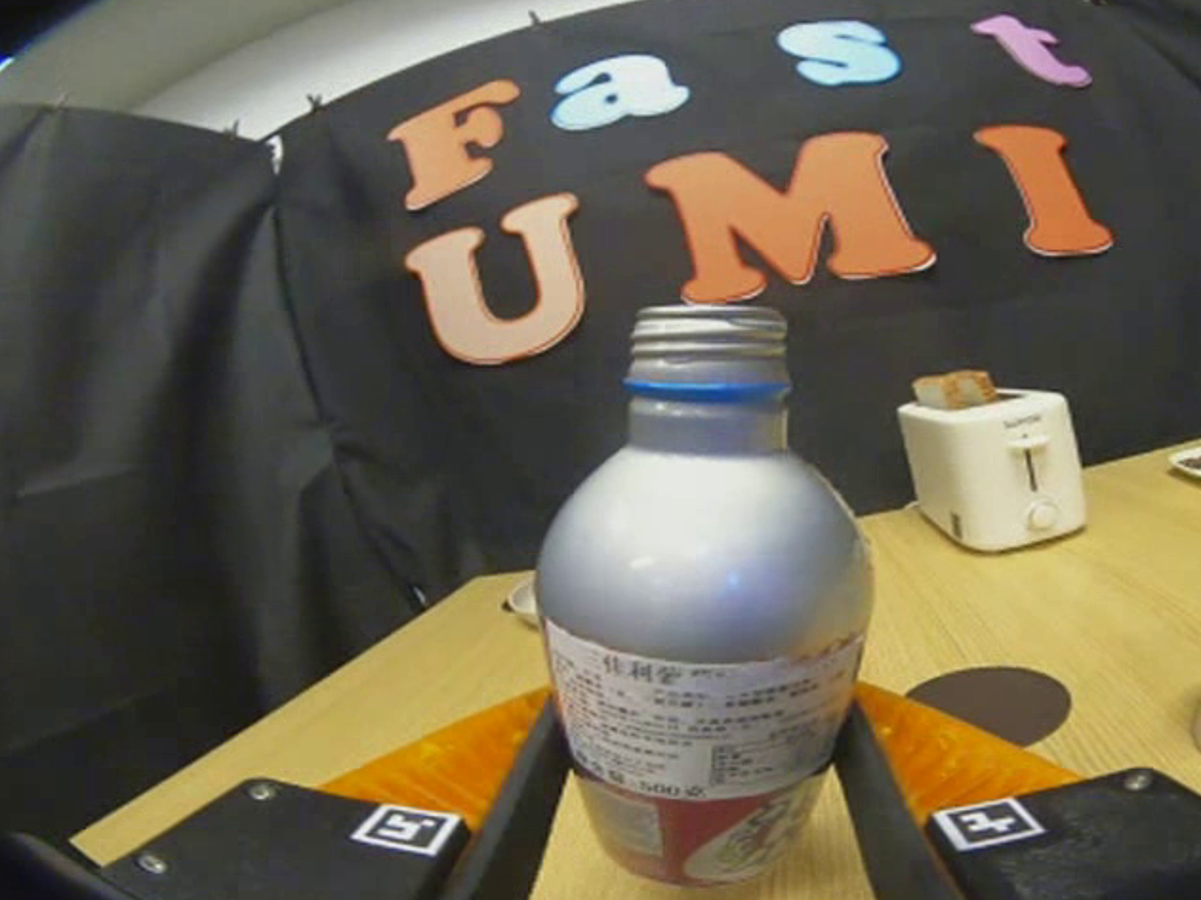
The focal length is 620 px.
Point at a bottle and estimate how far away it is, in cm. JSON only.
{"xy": [704, 622], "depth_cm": 9.5}
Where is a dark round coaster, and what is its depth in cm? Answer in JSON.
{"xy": [990, 704], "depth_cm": 31.4}
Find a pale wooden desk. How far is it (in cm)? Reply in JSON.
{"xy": [1163, 582], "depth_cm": 36.5}
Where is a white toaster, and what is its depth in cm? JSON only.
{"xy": [992, 468], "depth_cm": 51.9}
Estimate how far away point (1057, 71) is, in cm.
65.7
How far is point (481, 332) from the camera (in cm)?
93.3
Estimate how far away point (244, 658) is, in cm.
76.1
